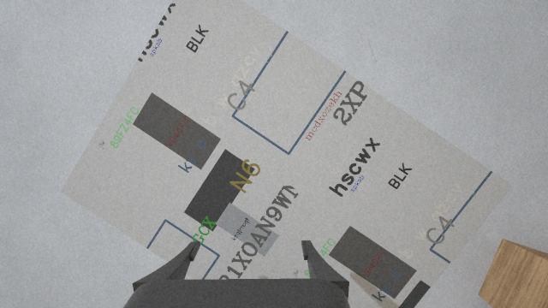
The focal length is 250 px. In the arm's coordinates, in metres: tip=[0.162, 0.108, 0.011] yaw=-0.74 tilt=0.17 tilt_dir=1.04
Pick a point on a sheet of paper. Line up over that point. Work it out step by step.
Sheet of paper: at (276, 162)
Going straight down, the gripper lands at: (255, 228)
Gap right in the picture ≈ 0.019 m
Gap up in the picture ≈ 0.054 m
Picture right, in the arm's axes = (cos(yaw), sin(yaw)) = (cos(-0.74), sin(-0.74)) = (0.738, -0.674)
Picture up, in the arm's axes = (-sin(yaw), cos(yaw)) = (0.674, 0.738)
Move = gap right × picture right + gap up × picture up = 0.019 × (0.738, -0.674) + 0.054 × (0.674, 0.738) = (0.050, 0.027) m
Goal = tip + move = (0.162, 0.108) + (0.050, 0.027) = (0.212, 0.135) m
Distance to move = √(0.050² + 0.027²) = 0.057 m
Lined up before the move (within 0.02 m)? 0.057 ≥ 0.02, so no
